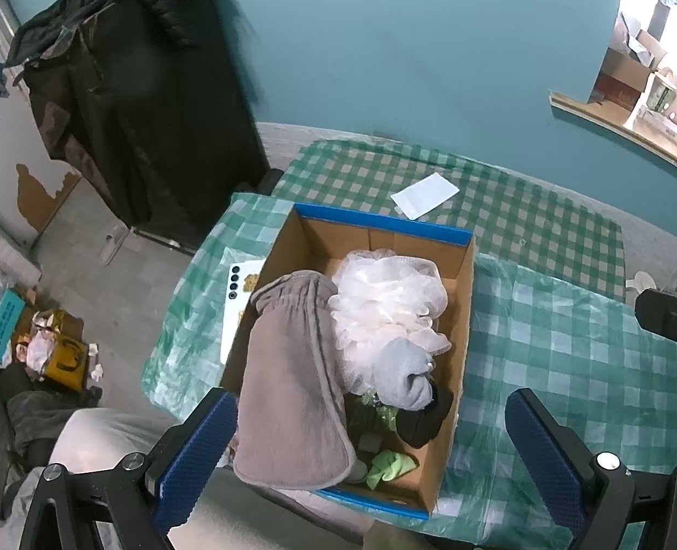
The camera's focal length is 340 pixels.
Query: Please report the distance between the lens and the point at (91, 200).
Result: 1.823 m
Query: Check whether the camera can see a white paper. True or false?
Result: true
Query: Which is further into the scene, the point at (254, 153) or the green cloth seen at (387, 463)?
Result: the point at (254, 153)
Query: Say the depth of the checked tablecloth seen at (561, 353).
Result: 0.373 m
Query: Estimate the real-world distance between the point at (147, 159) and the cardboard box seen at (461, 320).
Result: 0.910 m
